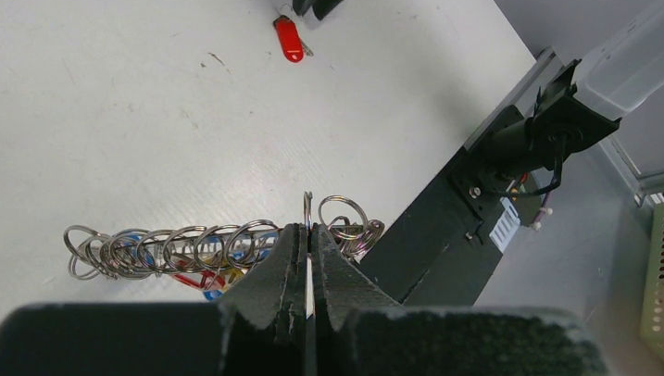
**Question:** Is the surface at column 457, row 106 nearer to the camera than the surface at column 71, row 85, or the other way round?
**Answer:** the surface at column 71, row 85

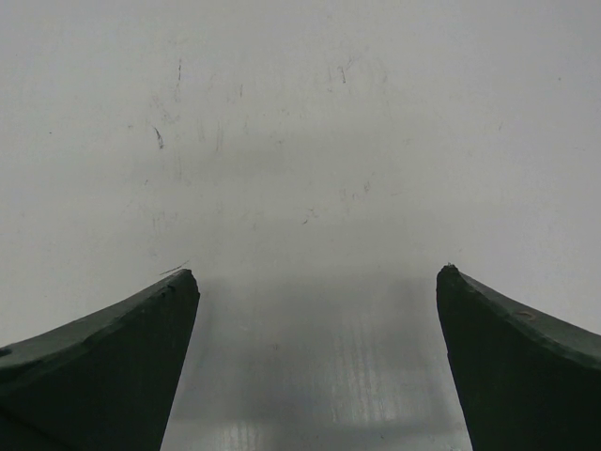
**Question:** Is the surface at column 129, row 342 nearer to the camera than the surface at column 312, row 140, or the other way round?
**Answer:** the surface at column 129, row 342

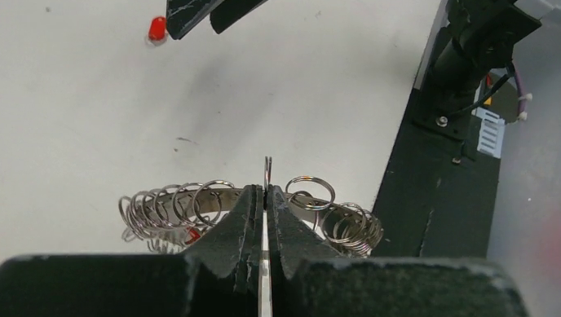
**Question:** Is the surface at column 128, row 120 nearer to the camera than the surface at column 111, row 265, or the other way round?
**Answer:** the surface at column 111, row 265

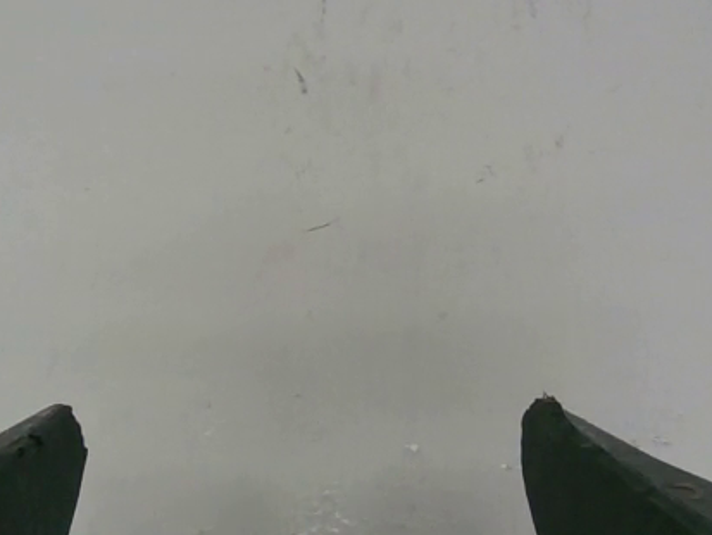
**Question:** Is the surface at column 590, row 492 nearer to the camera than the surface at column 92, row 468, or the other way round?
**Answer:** the surface at column 590, row 492

